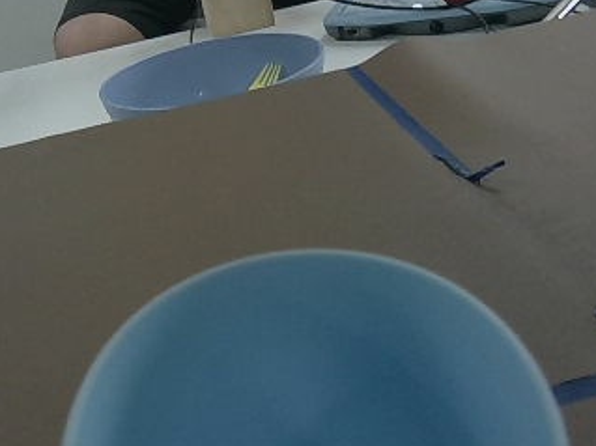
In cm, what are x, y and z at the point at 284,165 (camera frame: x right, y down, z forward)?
(-0.8, -3.4, 51.0)

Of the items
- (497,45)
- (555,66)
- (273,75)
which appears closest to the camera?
(555,66)

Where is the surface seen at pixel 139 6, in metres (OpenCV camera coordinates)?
(-0.257, -0.351, 1.379)

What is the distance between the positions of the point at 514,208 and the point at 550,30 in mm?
280

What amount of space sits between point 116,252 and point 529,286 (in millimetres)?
207

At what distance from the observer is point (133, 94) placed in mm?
765

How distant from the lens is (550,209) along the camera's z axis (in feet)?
1.344

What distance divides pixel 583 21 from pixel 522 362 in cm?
53.2

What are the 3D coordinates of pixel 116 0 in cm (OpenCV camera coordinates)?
(-29.2, -35.8, 136.7)

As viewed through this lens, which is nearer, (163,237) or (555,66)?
(163,237)

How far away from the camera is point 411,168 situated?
0.475m

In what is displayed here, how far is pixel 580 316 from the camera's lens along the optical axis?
1.097 feet

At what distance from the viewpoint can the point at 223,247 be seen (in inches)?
17.06

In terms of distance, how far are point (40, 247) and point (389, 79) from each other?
10.78 inches

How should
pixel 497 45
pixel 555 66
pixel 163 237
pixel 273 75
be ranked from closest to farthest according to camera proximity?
1. pixel 163 237
2. pixel 555 66
3. pixel 497 45
4. pixel 273 75

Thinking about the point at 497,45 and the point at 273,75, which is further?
the point at 273,75

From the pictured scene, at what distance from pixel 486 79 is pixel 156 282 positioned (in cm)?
28.3

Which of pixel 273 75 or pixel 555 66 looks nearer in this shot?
pixel 555 66

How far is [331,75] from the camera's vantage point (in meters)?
0.642

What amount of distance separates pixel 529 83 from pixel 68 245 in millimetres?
304

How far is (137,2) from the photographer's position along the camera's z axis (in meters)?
1.382

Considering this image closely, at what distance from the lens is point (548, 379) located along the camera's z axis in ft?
1.007

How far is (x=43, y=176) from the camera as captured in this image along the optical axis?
1.843 feet
